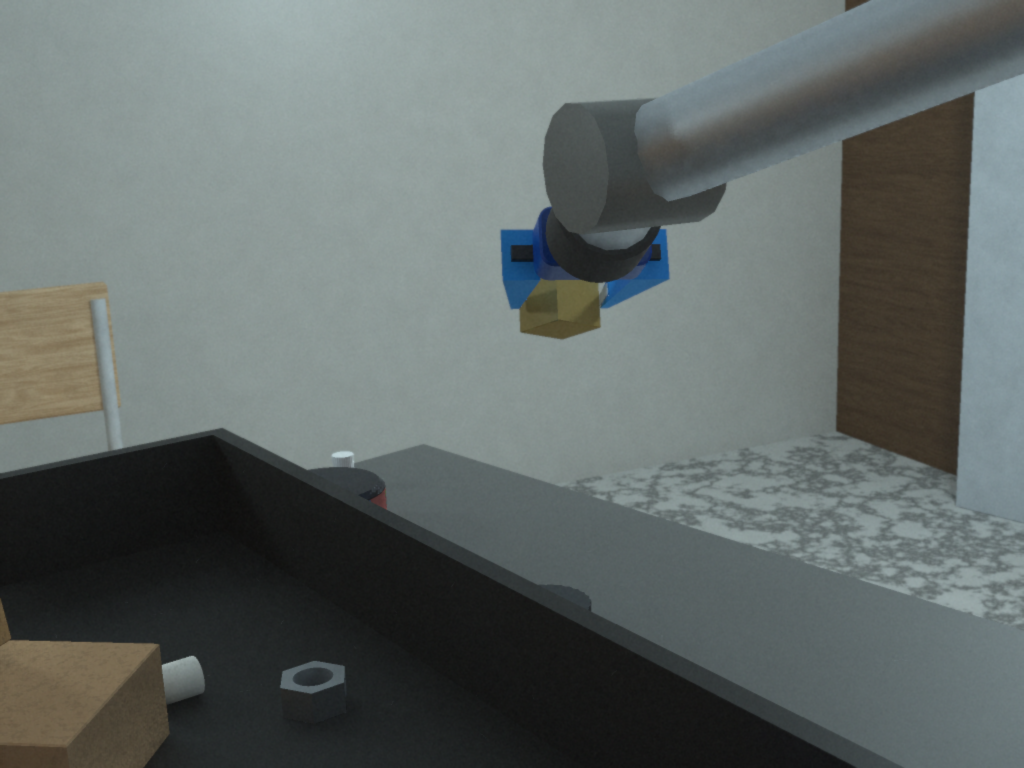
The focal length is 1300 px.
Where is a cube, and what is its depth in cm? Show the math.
Location: (561, 309)
Endpoints: (521, 307), (599, 311)
Apparent size = √((599 - 521)² + (311 - 307)²) = 78 px
Actual size ≈ 5.9 cm
Depth = focal length × actual size / apparent size = 1300 × 5.9 / 78 = 98.3 cm
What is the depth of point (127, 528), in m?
0.89
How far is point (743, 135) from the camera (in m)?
0.63
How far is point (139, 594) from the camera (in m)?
0.82
